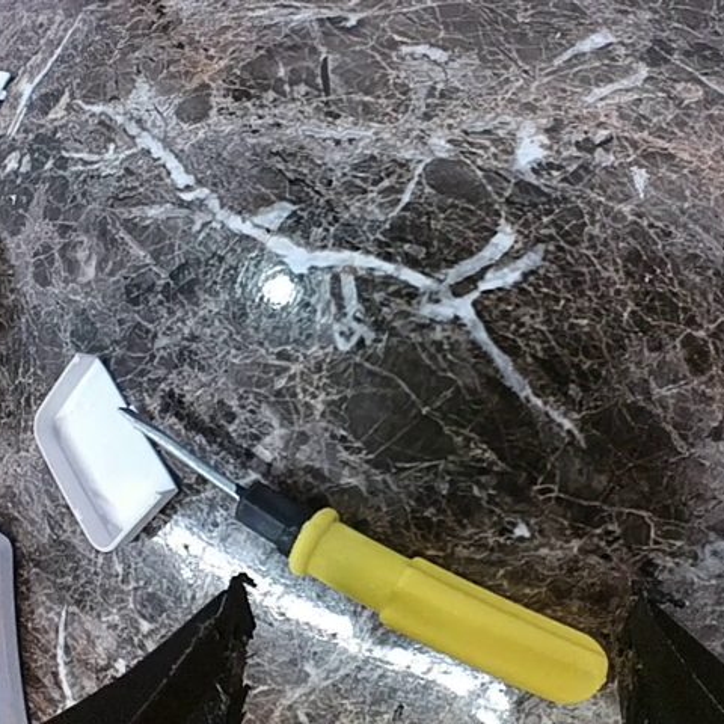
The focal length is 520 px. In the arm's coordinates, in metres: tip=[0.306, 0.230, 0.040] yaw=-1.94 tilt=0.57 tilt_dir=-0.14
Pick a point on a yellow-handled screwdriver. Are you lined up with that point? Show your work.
Yellow-handled screwdriver: pixel (493, 634)
Spot straight below the gripper: (442, 600)
Error right in the image ≈ 0.012 m
Error up in the image ≈ -0.008 m
Image right, in the arm's axes = (cos(yaw), sin(yaw)) = (cos(-1.94), sin(-1.94)) = (-0.361, -0.933)
Image up, in the arm's axes = (-sin(yaw), cos(yaw)) = (0.933, -0.361)
Move = error right × image right + error up × image up = 0.012 × (-0.361, -0.933) + (-0.008) × (0.933, -0.361) = (-0.012, -0.008) m
Target = tip + move = (0.306, 0.230) + (-0.012, -0.008) = (0.294, 0.222) m
Length of the move = √((-0.012)² + (-0.008)²) = 0.014 m
Lined up (within 0.02 m)? 0.014 < 0.02, so yes
